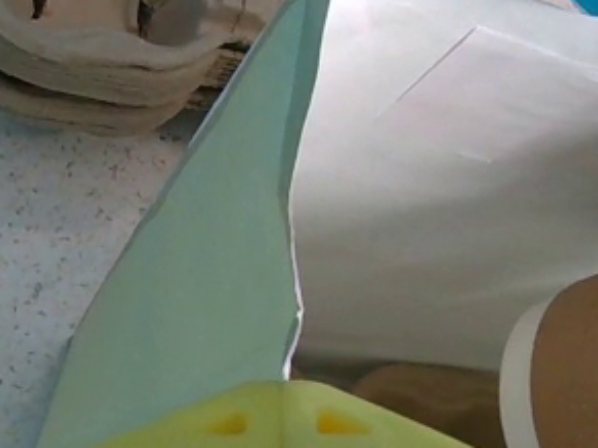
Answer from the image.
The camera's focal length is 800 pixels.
does the camera sit more than 49 cm from the surface at (551, 183)
(Y/N)
N
How far from the surface at (52, 291) is the surface at (551, 183)?
22.6 cm
Work out how far the surface at (52, 291) is from the camera's viewpoint.
34.7 cm
